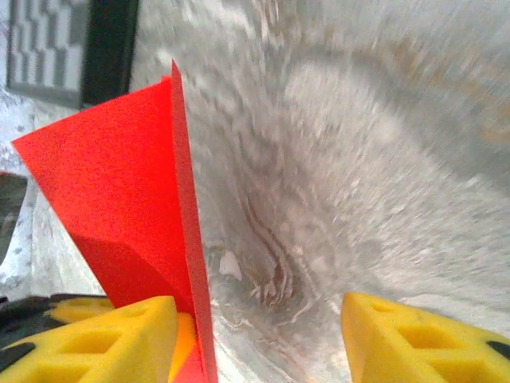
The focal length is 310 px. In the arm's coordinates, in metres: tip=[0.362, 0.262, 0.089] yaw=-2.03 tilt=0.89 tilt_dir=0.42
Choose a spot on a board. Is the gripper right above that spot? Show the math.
Board: at (55, 48)
Spot straight below the gripper: (365, 273)
Offset right in the picture ≈ -0.313 m
Offset up in the picture ≈ 0.213 m
Picture right, in the arm's axes = (cos(yaw), sin(yaw)) = (cos(-2.03), sin(-2.03)) = (-0.443, -0.896)
Picture up, in the arm's axes = (-sin(yaw), cos(yaw)) = (0.896, -0.443)
Move = offset right × picture right + offset up × picture up = -0.313 × (-0.443, -0.896) + 0.213 × (0.896, -0.443) = (0.330, 0.186) m
New position = tip + move = (0.362, 0.262) + (0.330, 0.186) = (0.692, 0.448) m
Length of the move = √(0.330² + 0.186²) = 0.379 m
Lined up (within 0.02 m)? 0.379 ≥ 0.02, so no
